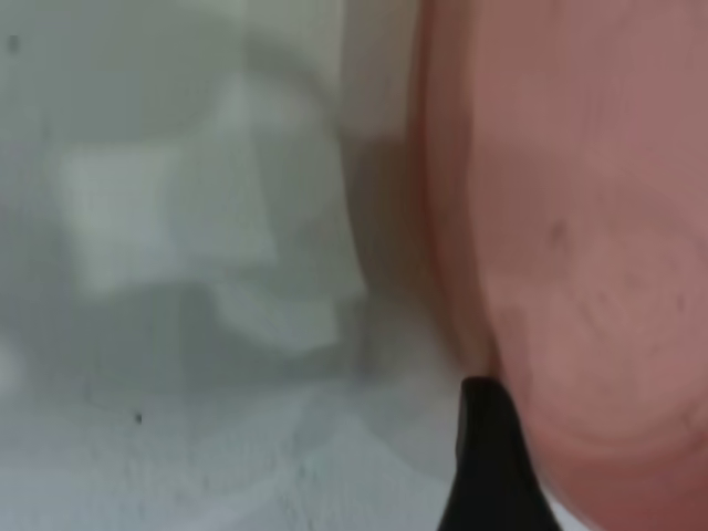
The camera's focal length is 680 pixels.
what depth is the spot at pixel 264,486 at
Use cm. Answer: 12.9 centimeters
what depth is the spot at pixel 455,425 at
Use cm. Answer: 15.6 centimeters
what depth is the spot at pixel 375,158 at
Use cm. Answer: 13.1 centimeters
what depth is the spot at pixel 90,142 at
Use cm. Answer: 10.2 centimeters
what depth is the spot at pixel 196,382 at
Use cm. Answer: 11.8 centimeters
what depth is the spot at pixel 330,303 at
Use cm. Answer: 13.2 centimeters
